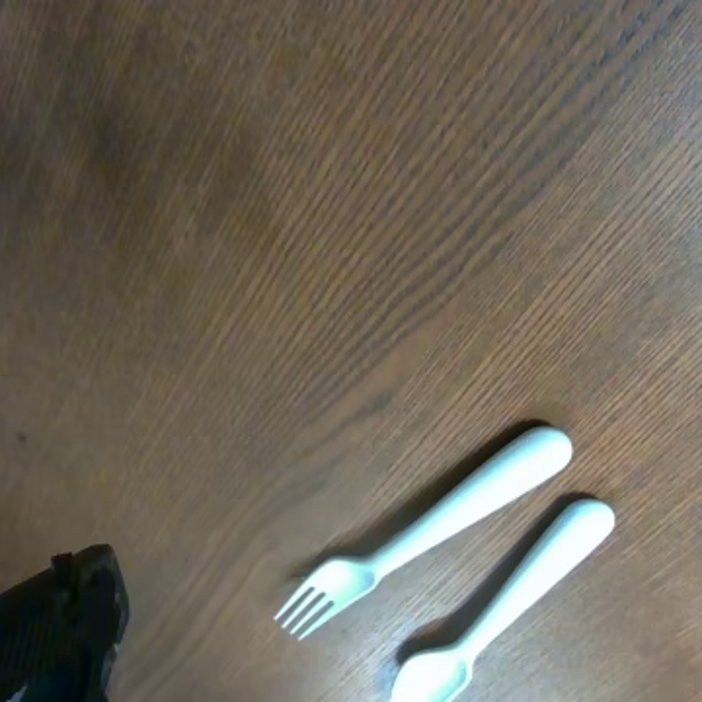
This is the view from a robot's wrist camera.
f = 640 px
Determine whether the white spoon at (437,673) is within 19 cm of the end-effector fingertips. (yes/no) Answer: No
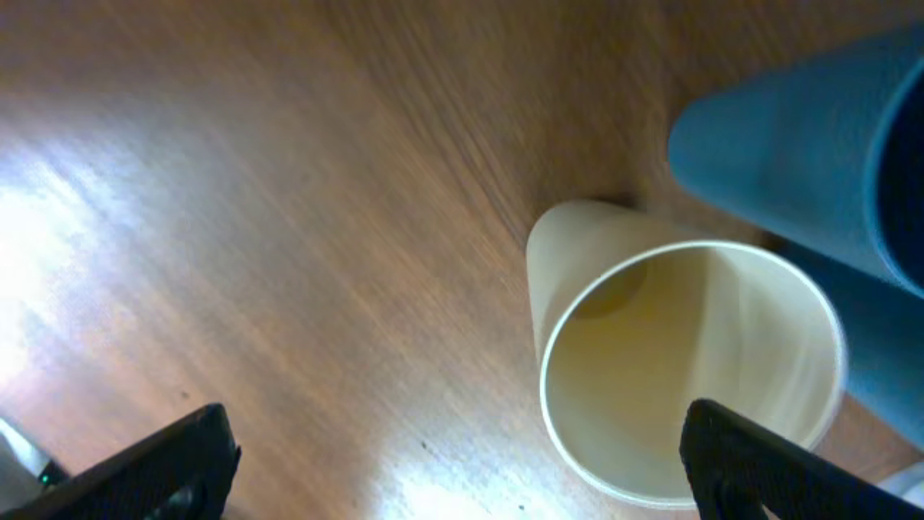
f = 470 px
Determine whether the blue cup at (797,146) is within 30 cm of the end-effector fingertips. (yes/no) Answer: Yes
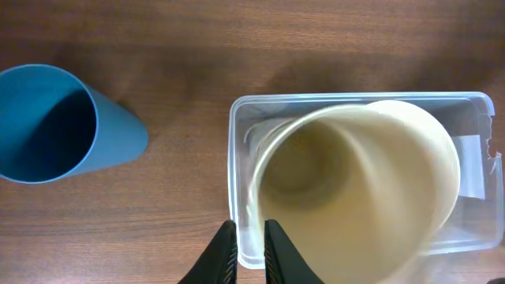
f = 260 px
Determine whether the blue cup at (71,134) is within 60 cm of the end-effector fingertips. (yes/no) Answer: Yes
